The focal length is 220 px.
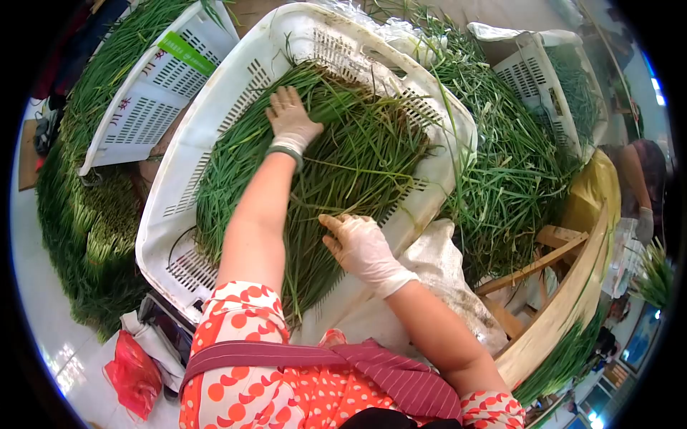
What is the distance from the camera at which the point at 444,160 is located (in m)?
0.386

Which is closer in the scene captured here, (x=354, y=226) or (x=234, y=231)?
(x=234, y=231)

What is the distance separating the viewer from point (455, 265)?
0.301 meters

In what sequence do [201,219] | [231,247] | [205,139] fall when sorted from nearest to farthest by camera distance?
[231,247], [205,139], [201,219]

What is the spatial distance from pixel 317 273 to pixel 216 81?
1.520ft

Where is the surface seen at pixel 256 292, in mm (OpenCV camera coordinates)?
(-83, 73, 183)

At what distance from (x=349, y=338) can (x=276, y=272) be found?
176 mm

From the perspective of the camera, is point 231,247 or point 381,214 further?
point 381,214

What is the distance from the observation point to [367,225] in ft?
1.019

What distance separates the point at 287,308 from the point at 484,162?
1.974 feet

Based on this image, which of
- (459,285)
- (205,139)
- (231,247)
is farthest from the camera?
(205,139)

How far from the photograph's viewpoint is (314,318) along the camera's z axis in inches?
18.33

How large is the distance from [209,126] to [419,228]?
446mm

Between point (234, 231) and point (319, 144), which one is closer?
point (234, 231)

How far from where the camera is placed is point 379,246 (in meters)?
0.295

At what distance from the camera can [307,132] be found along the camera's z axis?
0.390 meters

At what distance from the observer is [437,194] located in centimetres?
34.8

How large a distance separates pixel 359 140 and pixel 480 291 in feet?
1.781

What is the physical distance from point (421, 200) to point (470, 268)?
352 mm

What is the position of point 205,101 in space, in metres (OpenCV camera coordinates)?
(-0.245, -0.196, 0.288)

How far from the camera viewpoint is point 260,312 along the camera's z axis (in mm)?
169

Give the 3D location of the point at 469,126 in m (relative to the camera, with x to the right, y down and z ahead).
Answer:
(0.226, -0.159, 0.332)

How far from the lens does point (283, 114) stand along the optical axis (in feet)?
1.272
